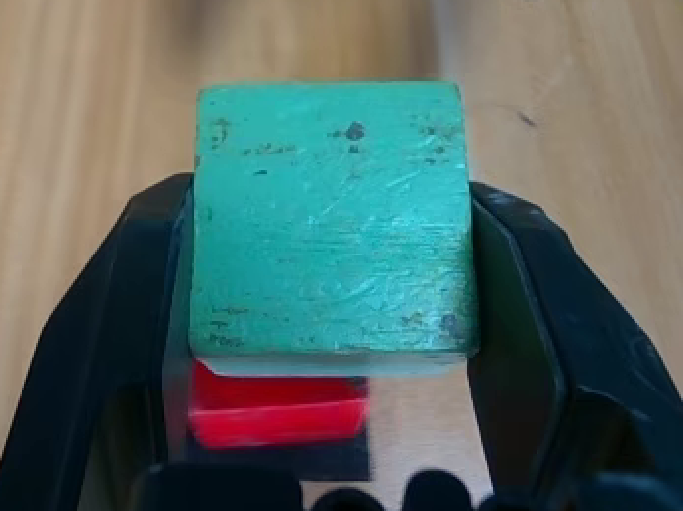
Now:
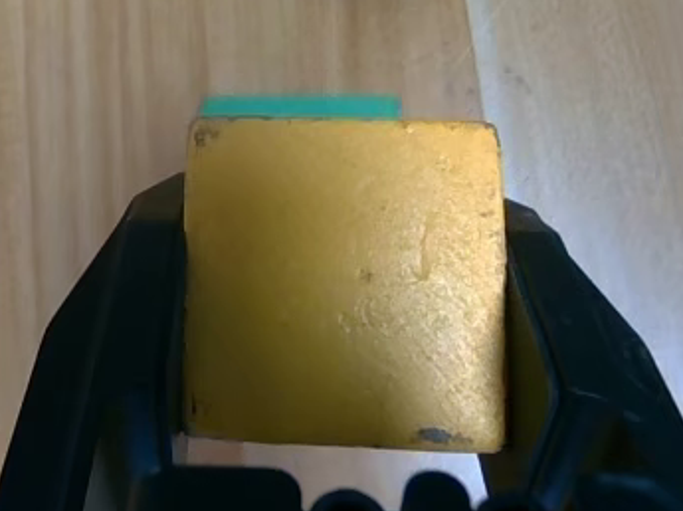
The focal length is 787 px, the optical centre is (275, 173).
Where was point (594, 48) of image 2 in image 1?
[578, 205]
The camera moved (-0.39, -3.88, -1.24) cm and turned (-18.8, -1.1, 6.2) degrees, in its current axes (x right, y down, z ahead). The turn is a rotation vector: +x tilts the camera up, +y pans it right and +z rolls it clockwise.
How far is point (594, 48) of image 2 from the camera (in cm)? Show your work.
Same point in image 1: (578, 205)
Lens distortion: small
Corrected for the turn = (578, 205) rotated by (18.8, 1.1, -6.2) degrees = (598, -97)
Disparity in y = -97 - 48 = -145 px
Pixels from centre = -97 - 173 = -270 px
Depth = (focal length * move down - pixels from centre * move ahead) / disparity = (787 * (-3.88) - (-270) * (-1.24)) / (-145) = (-3053.56 - 334.8) / (-145) = -3388.36 / (-145) = 23.4 cm
